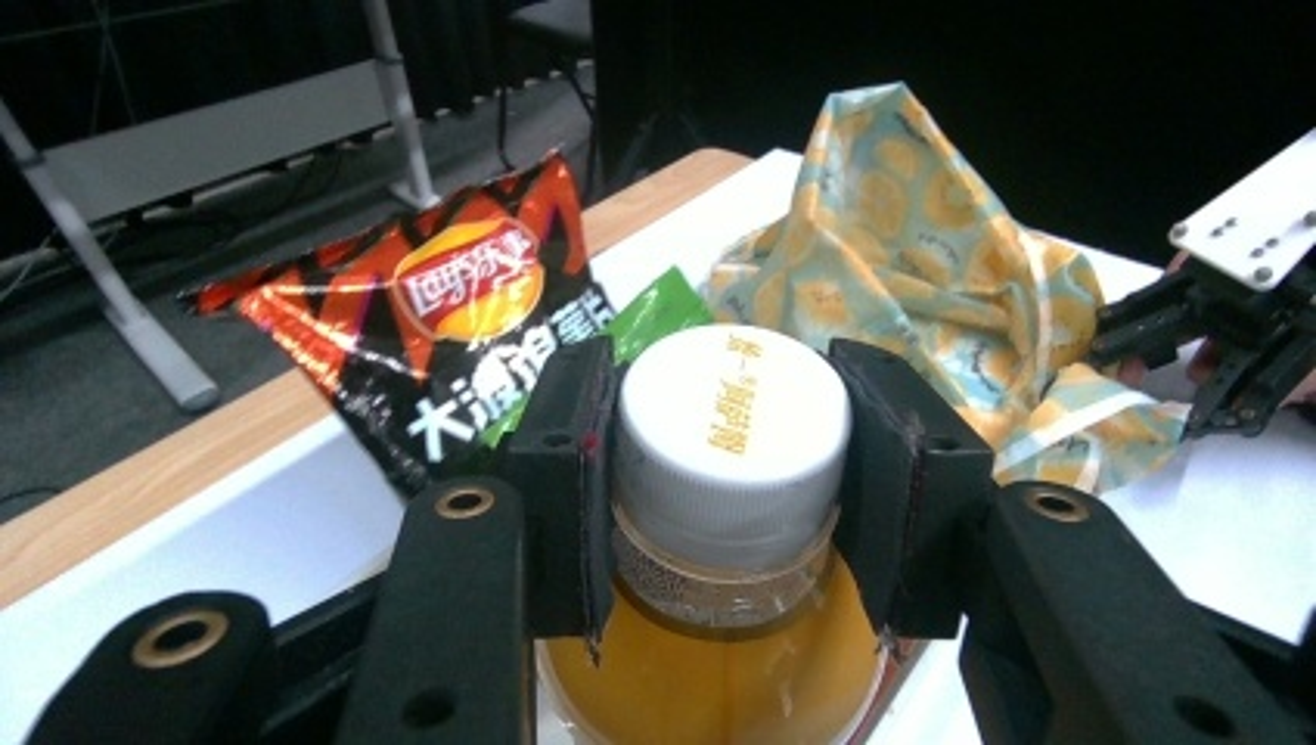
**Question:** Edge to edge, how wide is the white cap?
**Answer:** 2.8 centimetres

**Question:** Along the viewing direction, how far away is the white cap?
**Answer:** 8.9 centimetres

